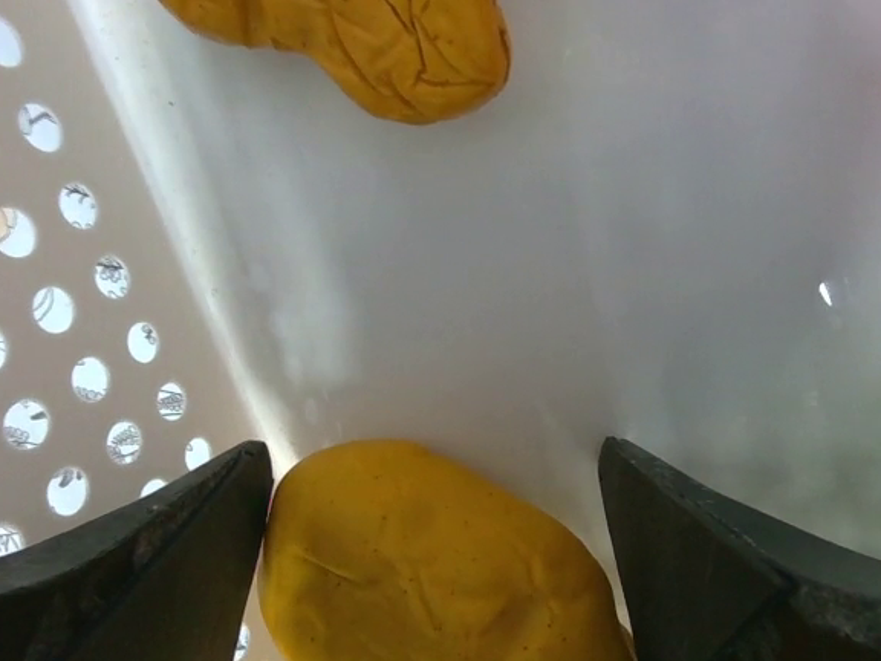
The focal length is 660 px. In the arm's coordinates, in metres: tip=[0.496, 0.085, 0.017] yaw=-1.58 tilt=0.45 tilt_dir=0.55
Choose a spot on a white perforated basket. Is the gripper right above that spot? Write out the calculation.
White perforated basket: at (136, 263)
Spot straight below the gripper: (434, 452)
Error right in the picture ≈ -0.062 m
Error up in the picture ≈ 0.042 m
Picture right, in the arm's axes = (cos(yaw), sin(yaw)) = (cos(-1.58), sin(-1.58)) = (-0.009, -1.000)
Picture up, in the arm's axes = (-sin(yaw), cos(yaw)) = (1.000, -0.009)
Move = error right · picture right + error up · picture up = -0.062 · (-0.009, -1.000) + 0.042 · (1.000, -0.009) = (0.043, 0.062) m
Goal = tip + move = (0.496, 0.085) + (0.043, 0.062) = (0.539, 0.147) m
Length of the move = √(0.043² + 0.062²) = 0.075 m
Lined up (within 0.02 m)? 0.075 ≥ 0.02, so no
